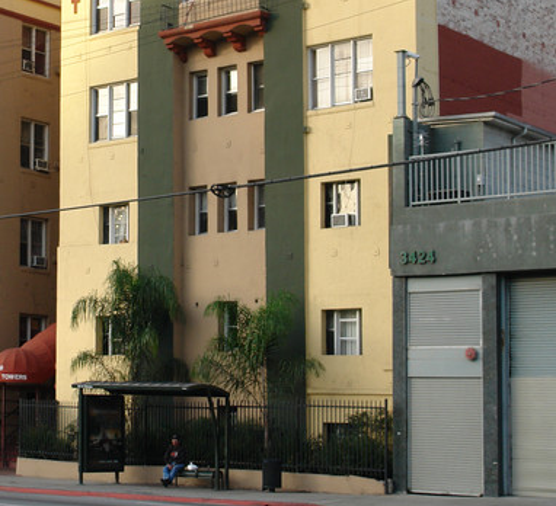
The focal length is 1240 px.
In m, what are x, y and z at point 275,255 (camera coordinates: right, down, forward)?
(-0.06, 0.05, 31.91)

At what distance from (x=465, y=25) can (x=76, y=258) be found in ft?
43.5

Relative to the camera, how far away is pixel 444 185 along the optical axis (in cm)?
2720

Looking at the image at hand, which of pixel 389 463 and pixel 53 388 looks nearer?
pixel 389 463

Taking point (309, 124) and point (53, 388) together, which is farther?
point (53, 388)

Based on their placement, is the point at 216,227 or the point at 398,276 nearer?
the point at 398,276

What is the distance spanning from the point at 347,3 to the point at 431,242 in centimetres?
777

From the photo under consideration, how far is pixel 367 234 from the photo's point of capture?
3021 centimetres

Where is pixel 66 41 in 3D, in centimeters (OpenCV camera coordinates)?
(-644, -644, 3733)

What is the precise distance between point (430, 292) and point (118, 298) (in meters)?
9.90

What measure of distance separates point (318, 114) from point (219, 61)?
3.97 metres

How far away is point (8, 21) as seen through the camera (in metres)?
41.4

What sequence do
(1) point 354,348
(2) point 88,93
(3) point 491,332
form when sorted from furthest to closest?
(2) point 88,93 → (1) point 354,348 → (3) point 491,332

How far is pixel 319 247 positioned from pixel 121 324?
5.99m

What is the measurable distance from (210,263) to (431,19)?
350 inches

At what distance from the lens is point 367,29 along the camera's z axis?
101 ft

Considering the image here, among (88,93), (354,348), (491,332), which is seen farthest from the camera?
(88,93)

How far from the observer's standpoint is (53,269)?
4232 centimetres

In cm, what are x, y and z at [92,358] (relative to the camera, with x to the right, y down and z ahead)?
(-522, 296, 3486)

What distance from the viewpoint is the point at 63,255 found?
37.0m

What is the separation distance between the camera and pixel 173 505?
25.2m

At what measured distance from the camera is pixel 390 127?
3022 centimetres

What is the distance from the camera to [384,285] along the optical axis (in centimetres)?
2975
